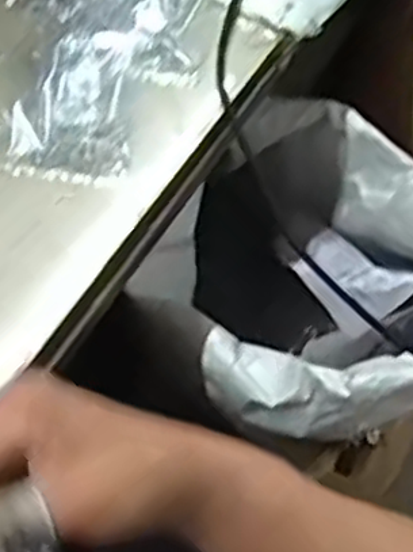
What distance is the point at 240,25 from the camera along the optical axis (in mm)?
615

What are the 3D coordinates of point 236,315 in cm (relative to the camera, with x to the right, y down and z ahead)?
(3.1, 4.3, 89.4)

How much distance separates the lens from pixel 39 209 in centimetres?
51.3

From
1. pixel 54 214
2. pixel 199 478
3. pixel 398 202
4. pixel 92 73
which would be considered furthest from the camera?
pixel 398 202

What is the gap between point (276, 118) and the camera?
0.735m

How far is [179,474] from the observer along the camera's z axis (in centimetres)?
34.6

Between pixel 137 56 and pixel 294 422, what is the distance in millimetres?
286

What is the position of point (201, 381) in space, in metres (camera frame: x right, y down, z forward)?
(-0.005, 0.084, 0.646)

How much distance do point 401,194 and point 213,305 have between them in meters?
0.275

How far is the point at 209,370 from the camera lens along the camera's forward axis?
61.9 centimetres

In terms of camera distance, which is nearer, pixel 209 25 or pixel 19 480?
pixel 19 480

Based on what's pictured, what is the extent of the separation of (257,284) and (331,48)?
1.752 ft

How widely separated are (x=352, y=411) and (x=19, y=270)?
0.868ft

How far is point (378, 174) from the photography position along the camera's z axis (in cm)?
70.1

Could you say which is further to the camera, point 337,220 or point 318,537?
point 337,220

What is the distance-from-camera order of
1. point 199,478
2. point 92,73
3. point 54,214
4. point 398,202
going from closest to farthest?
point 199,478 < point 54,214 < point 92,73 < point 398,202

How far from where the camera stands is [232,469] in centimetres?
36.3

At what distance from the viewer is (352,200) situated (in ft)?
2.382

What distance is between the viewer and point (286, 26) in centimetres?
61.6

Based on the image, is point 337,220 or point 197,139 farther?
point 337,220

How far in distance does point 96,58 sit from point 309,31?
159mm

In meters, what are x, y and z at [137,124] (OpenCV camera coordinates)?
(-0.047, -0.100, 0.553)

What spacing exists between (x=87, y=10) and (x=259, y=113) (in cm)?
19.6
